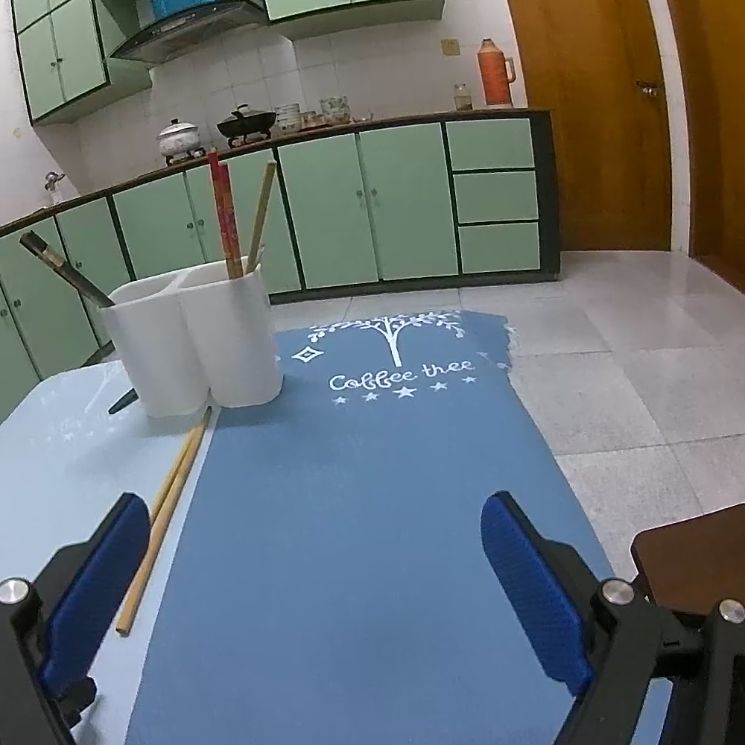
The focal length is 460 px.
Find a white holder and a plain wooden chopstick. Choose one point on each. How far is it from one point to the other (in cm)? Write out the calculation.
White holder: pixel (226, 312), depth ≈ 37.0 cm
Plain wooden chopstick: pixel (172, 487), depth ≈ 32.8 cm
Difference across the image ≈ 14.1 cm
Depth difference = 37.0 - 32.8 = 4.2 cm
Straight-line distance = √(difference across the image² + depth difference²) = √(14.1² + 4.2²) = 14.7 cm
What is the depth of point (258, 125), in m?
2.008
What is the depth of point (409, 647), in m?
0.192
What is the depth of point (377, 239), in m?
1.964
